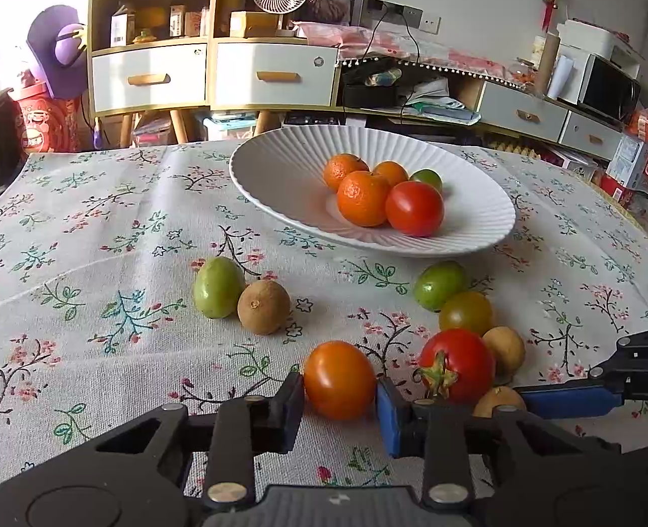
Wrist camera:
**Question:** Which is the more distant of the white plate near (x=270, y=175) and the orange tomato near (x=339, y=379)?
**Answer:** white plate

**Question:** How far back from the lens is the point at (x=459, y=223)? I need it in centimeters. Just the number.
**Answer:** 25.2

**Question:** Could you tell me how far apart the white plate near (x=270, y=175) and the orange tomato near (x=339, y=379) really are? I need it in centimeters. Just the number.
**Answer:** 17.4

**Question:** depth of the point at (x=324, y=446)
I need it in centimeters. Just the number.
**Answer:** 14.1

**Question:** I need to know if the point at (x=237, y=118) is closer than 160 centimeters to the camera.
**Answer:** Yes

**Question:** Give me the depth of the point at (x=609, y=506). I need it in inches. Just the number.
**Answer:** 1.5

